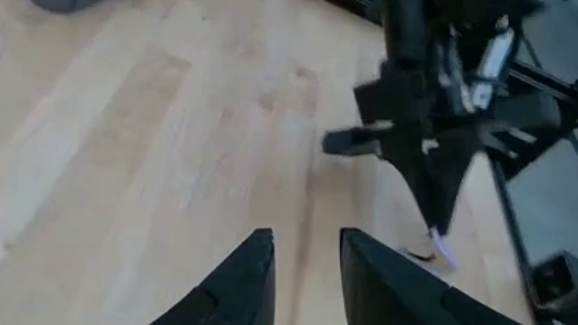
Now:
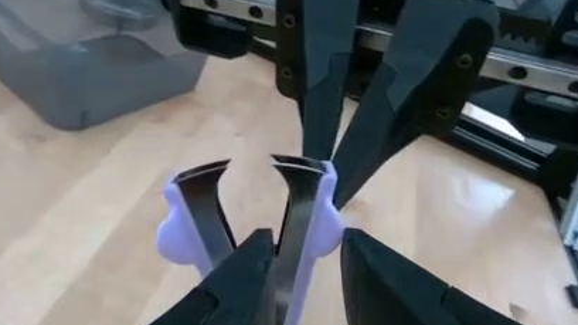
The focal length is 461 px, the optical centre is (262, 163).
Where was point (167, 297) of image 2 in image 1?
[168, 136]
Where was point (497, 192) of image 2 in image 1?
hidden
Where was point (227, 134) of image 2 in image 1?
[196, 16]
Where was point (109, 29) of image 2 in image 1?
out of view
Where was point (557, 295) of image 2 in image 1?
hidden
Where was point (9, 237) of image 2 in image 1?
[35, 95]
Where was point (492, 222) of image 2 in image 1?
hidden
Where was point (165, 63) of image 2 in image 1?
out of view
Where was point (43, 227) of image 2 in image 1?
[59, 88]
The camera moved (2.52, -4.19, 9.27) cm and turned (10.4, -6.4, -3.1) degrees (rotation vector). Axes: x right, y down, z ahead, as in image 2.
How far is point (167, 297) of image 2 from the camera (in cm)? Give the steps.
Match in image 1: (168, 136)
Lens distortion: small
Without the rotation = (168, 136) rotated by (-10.4, 6.4, 3.1) degrees = (220, 216)
Shift in y = 216 − 297 = -81 px
Pixels from centre = 216 − 163 = 53 px
Depth = (focal length × move down − pixels from centre × move ahead) ÷ shift = (461 × (-4.19) − 53 × 9.27) ÷ (-81) = (-1931.59 − 491.31) ÷ (-81) = -2422.9 ÷ (-81) = 29.9 cm
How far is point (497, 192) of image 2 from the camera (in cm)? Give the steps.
Match in image 1: hidden, so can't triangulate
Depth by eye ≈ 55.9 cm
